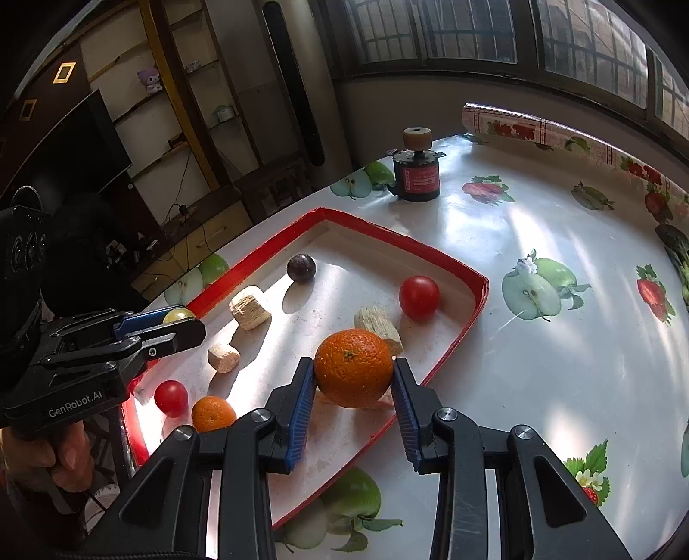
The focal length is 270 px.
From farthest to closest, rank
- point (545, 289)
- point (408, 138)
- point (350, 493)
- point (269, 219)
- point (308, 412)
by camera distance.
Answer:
point (269, 219), point (408, 138), point (545, 289), point (350, 493), point (308, 412)

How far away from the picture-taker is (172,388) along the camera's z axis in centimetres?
17.4

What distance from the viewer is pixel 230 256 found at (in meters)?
0.291

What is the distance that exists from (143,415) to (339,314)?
225 millimetres

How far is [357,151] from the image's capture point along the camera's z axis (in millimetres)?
1902

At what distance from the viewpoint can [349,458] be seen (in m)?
0.147

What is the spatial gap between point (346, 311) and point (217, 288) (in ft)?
0.439

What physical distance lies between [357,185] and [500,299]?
240 millimetres

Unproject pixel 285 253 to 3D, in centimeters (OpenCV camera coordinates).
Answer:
(-7.2, -4.8, 28.3)

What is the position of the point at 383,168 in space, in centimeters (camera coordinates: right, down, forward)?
(4.7, -18.5, 35.1)

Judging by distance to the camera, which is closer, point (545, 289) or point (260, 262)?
point (545, 289)

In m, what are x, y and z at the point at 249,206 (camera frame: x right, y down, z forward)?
(-0.644, -0.571, 1.531)

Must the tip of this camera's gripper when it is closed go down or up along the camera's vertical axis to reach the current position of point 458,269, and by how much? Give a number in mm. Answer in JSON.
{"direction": "up", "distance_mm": 58}

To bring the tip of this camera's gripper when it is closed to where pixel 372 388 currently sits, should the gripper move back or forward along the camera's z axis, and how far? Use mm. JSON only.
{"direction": "back", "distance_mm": 22}

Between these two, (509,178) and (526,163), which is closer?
(509,178)

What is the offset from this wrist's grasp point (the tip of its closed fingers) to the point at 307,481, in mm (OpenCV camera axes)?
(-29, 83, 11)

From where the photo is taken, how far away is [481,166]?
0.356m

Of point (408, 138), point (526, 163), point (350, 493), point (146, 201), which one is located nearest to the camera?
point (350, 493)

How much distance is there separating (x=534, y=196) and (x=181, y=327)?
415 millimetres

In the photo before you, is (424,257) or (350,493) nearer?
(350,493)

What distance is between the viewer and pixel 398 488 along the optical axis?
0.129 meters

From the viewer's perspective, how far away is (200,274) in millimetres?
282

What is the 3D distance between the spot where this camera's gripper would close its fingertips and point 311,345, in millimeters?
85

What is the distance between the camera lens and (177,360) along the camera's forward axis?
0.222 meters

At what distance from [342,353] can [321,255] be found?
0.595 feet

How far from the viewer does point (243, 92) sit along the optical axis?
1.314 m

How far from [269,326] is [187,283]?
14.1 cm
